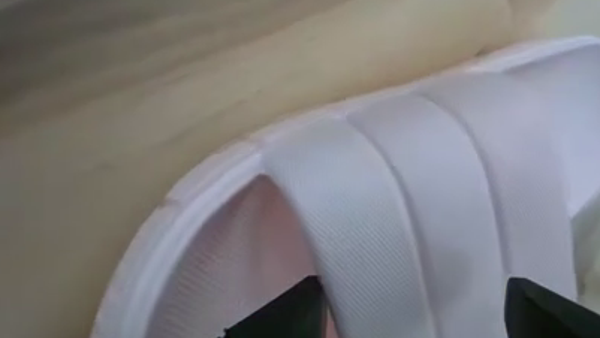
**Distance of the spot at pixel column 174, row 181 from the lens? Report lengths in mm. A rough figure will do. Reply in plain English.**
Somewhere near 126 millimeters.

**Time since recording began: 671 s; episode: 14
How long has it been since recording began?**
It has been 671 seconds since recording began.

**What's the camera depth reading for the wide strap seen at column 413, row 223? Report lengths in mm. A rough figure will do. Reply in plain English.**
109 millimeters.

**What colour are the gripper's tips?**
The gripper's tips are black.

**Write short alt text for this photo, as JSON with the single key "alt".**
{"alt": "Close-up of a pale, curved item with a ribbed band across it, resting on a tan surface"}

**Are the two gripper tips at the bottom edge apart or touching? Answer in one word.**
Apart

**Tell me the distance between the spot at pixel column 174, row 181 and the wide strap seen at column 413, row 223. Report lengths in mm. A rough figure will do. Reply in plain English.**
Straight line: 60 millimeters.

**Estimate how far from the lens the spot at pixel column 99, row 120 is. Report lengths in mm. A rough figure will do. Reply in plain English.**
About 116 millimeters from the camera.

